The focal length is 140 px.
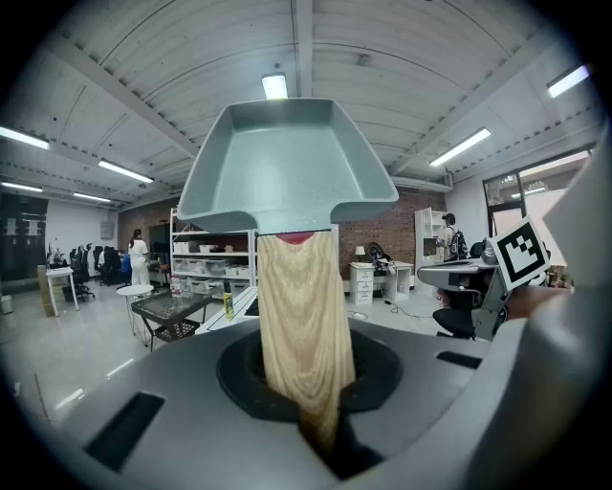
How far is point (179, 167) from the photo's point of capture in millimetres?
2438

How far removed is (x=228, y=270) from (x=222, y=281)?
301mm

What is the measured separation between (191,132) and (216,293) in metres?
2.832

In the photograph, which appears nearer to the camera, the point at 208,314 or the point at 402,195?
the point at 208,314

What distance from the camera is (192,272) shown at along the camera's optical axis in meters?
2.534

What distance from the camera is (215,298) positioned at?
98.25 inches

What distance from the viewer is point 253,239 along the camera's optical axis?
2.458m

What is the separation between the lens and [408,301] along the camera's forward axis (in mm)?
2403

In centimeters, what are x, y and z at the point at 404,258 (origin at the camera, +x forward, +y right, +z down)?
(306.9, 245.2, 37.4)

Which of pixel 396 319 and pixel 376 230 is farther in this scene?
pixel 376 230

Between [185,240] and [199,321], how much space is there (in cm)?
215.8

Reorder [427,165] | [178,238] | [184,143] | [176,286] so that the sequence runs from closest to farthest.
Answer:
[176,286] < [184,143] < [427,165] < [178,238]

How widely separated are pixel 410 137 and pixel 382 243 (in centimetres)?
220.7

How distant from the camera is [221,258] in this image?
2.802 metres

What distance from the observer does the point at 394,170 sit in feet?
8.922

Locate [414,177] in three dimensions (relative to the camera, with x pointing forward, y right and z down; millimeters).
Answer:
(3072, 2929, -1741)

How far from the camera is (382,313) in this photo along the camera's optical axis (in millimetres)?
2138
